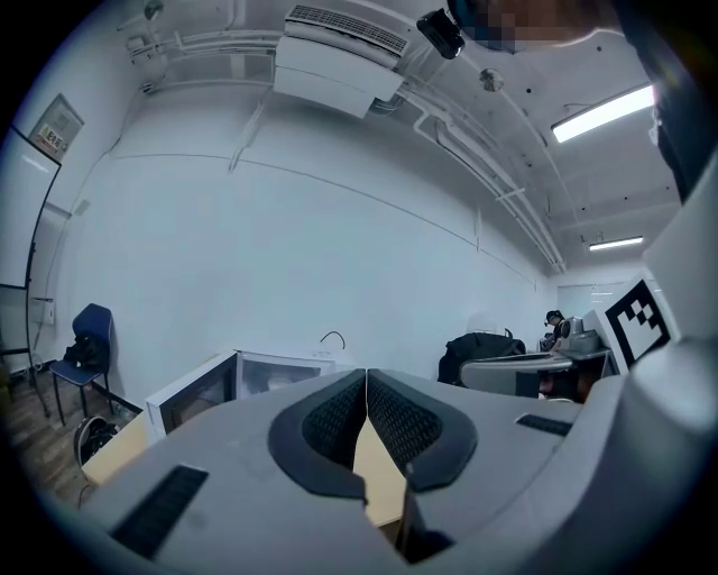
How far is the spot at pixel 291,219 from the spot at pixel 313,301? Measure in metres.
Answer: 0.56m.
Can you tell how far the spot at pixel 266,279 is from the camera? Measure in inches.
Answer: 37in.
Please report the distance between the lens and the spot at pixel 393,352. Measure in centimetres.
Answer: 126cm.
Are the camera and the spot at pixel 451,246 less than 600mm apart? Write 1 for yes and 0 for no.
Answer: 0
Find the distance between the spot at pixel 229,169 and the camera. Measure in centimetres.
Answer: 86cm.
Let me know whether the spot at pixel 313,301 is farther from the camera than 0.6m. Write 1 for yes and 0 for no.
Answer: 1
